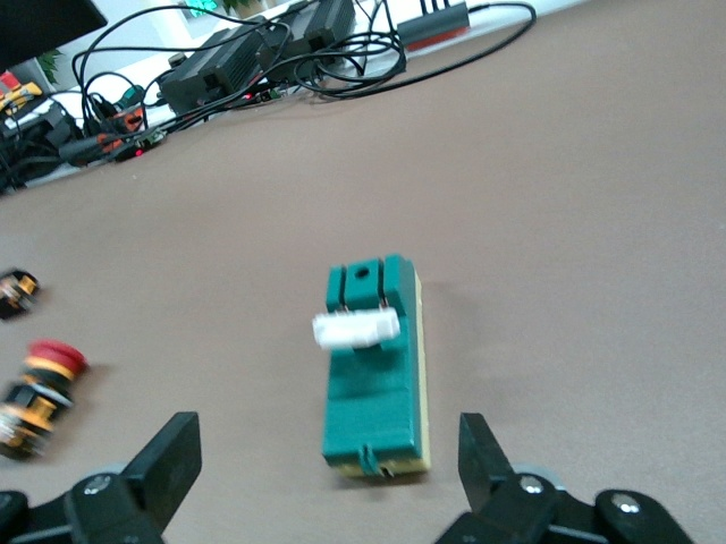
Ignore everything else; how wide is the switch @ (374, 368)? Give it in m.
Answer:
About 0.048m, judging by the image.
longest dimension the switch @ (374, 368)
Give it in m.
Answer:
Roughly 0.107m.
